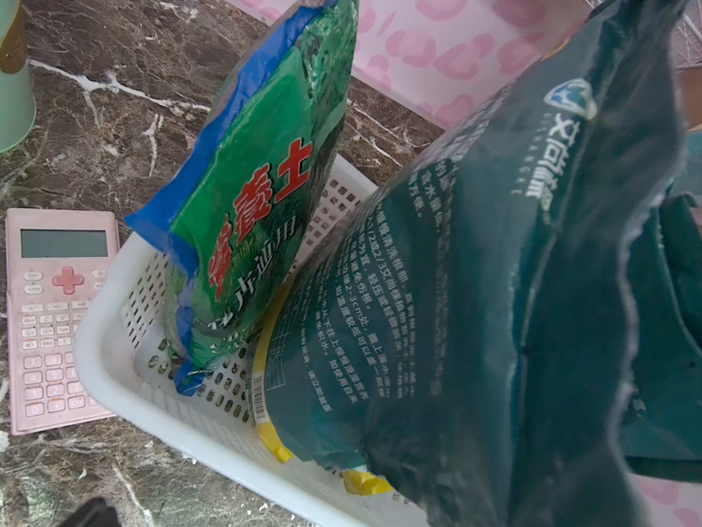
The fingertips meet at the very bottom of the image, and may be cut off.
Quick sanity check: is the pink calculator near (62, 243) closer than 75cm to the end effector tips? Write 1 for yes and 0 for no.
1
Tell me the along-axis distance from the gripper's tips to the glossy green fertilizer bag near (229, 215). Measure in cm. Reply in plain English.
The approach-axis offset between the TCP and the glossy green fertilizer bag near (229, 215) is 9.8cm.
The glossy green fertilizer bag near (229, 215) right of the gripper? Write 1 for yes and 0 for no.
0
